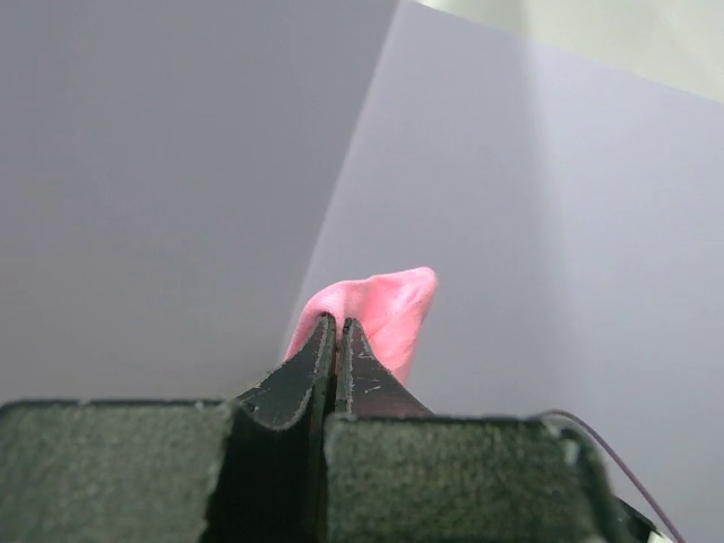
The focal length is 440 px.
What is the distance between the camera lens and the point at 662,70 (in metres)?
0.650

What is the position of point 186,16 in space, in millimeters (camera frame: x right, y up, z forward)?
(-211, 313, 531)

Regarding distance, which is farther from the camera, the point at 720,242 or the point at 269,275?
the point at 269,275

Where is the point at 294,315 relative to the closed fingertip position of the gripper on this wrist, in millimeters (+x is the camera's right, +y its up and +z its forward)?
(-154, -81, 929)

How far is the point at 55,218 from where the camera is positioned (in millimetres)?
519

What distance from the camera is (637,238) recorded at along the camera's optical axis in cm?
68.7

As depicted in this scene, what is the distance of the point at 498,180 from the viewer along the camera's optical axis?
776 millimetres

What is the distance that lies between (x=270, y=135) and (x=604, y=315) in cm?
63.1

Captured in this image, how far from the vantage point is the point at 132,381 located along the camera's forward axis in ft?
2.479

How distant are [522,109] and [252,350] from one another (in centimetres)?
74.9

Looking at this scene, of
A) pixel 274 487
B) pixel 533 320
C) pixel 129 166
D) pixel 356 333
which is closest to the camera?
pixel 274 487

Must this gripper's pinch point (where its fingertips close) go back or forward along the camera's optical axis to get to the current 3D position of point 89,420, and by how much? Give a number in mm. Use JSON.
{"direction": "back", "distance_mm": 116}

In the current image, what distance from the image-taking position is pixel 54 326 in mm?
583

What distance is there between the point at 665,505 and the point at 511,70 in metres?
0.766

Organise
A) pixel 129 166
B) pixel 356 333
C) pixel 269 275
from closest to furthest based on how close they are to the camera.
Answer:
pixel 356 333 < pixel 129 166 < pixel 269 275

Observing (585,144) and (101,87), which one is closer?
(101,87)

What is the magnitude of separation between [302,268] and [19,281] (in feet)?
1.912

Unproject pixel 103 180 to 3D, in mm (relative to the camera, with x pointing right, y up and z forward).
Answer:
(-319, 117, 545)

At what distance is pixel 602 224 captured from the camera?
708 millimetres

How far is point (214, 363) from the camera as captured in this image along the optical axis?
931mm

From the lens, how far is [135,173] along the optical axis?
575 millimetres

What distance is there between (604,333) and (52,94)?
2.725 feet

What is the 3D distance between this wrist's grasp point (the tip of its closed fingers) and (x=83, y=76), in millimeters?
495

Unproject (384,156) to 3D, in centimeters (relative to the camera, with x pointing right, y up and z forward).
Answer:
(4.7, 23.3, 87.8)

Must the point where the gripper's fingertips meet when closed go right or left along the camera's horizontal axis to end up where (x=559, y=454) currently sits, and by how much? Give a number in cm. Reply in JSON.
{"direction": "right", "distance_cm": 2.0}

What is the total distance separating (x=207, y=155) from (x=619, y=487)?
2.836 feet

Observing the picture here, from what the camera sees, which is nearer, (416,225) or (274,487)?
(274,487)
